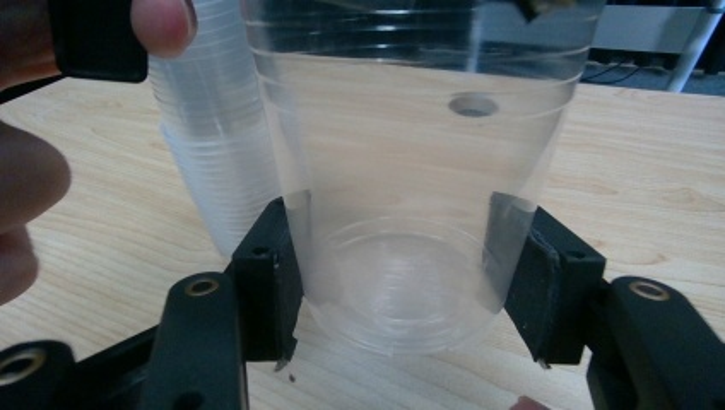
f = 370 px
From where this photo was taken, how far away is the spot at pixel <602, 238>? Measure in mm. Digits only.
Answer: 238
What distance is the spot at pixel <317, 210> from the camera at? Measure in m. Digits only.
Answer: 0.075
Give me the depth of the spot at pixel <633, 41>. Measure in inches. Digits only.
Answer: 53.8
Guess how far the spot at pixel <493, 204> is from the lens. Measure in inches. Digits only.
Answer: 2.8
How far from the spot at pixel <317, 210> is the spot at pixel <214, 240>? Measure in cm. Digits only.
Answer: 17.9
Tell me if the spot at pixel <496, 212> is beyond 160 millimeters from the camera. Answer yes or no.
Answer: no
